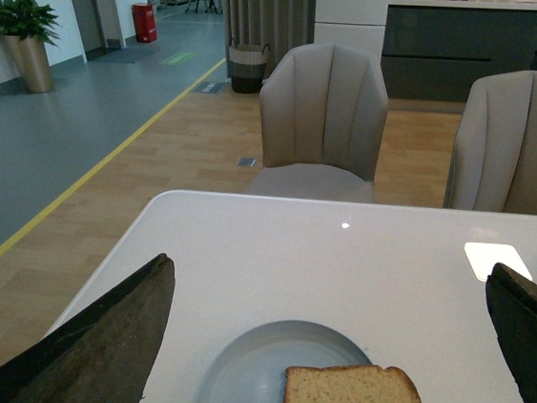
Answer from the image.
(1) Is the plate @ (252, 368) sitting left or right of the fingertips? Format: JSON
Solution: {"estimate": "left"}
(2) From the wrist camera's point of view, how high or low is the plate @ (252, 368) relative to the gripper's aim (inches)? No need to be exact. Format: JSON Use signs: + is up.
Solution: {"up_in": -13}
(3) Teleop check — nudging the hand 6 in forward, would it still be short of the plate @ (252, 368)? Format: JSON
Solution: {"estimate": true}
